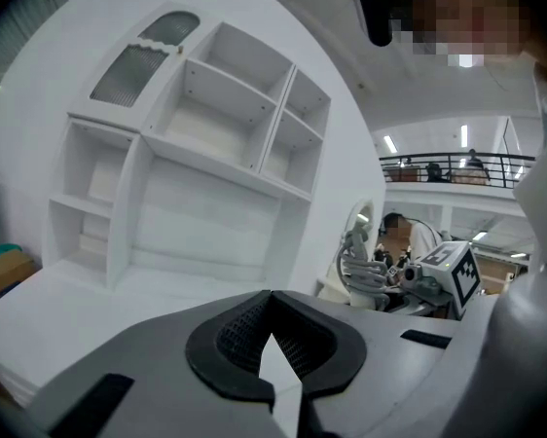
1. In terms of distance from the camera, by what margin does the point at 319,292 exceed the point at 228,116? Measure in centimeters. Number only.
60.5
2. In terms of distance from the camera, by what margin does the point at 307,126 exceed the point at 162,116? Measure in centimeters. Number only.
22.0
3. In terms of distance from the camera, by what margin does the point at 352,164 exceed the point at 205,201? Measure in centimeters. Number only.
61.1
